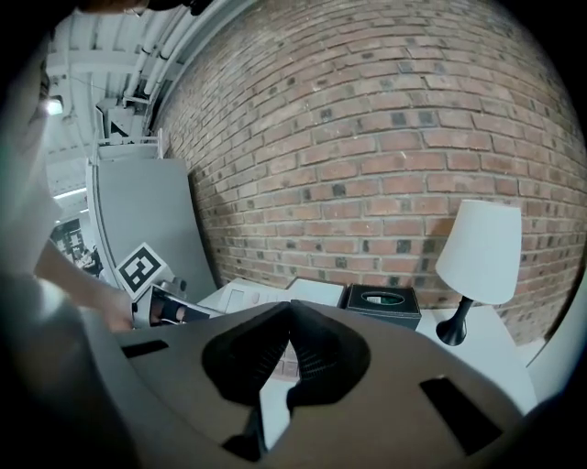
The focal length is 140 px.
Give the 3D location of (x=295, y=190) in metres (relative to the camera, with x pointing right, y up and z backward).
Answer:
(0.013, 0.136, -0.462)

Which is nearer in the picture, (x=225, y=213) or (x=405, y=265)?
(x=405, y=265)

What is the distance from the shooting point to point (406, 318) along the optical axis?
253 millimetres

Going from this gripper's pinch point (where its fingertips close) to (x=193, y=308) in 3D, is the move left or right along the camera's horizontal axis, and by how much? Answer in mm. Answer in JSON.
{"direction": "left", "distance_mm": 119}

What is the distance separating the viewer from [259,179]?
20.73 inches

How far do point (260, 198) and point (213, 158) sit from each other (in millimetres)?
398

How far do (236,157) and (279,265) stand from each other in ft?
1.698

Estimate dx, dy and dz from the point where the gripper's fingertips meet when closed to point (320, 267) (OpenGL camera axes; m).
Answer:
(0.112, -0.084, -0.387)

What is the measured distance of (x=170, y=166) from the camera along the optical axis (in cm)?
58.7

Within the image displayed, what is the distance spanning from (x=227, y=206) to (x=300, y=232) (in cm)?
41.6

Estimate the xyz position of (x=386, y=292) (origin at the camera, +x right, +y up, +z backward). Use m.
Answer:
(0.288, -0.189, -0.354)

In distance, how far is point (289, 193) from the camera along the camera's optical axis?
18.79 inches

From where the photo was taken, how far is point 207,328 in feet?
0.184

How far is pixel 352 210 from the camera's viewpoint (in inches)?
15.35

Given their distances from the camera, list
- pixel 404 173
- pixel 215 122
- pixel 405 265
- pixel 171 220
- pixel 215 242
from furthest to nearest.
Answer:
pixel 215 242 → pixel 171 220 → pixel 215 122 → pixel 405 265 → pixel 404 173

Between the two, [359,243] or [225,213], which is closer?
[359,243]

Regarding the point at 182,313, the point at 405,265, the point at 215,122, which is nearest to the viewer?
the point at 182,313

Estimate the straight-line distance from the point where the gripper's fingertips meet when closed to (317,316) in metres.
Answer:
0.035

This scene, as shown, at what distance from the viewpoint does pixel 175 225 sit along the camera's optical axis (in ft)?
2.092

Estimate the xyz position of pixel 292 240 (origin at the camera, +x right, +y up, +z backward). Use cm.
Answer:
(0.1, -3.7, -52.3)

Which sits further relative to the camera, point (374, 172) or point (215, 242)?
point (215, 242)

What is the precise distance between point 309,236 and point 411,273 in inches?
14.01

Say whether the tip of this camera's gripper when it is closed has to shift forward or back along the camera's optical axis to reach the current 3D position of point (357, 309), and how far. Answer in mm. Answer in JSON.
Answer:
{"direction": "forward", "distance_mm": 218}

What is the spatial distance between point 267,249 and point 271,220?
0.138 m

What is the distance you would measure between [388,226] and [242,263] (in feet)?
2.243

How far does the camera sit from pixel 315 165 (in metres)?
0.410

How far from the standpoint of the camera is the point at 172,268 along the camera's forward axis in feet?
2.005
